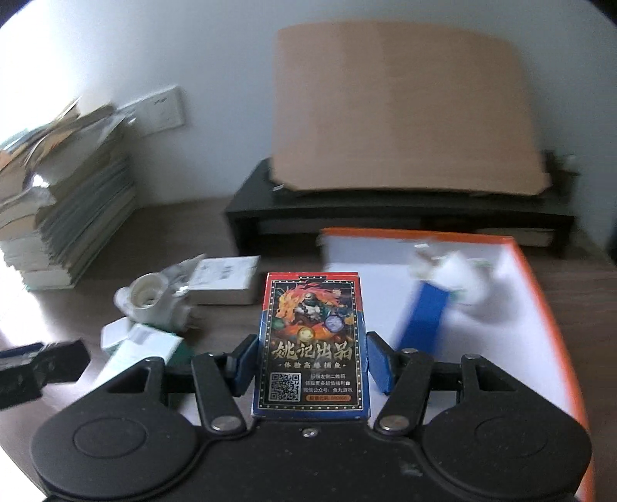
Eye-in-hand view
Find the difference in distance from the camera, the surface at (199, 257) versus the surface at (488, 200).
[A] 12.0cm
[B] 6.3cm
B
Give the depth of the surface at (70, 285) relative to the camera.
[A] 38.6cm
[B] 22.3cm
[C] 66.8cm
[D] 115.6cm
A
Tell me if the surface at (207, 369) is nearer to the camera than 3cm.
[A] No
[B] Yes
A
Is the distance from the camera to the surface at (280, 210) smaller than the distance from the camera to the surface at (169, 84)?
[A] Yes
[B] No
A
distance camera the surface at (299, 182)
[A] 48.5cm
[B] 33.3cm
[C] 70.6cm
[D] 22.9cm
B
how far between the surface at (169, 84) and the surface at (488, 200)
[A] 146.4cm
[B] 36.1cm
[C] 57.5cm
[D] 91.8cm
C
